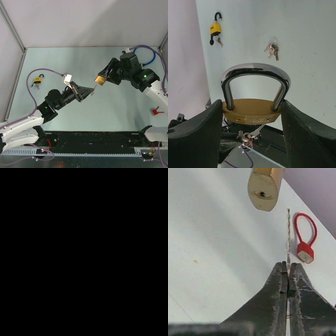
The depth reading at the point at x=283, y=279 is 12.0 centimeters.
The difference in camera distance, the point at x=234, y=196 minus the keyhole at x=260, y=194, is 41.7 centimeters.
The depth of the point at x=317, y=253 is 65.0 centimeters.
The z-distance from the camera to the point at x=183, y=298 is 41.5 centimeters.
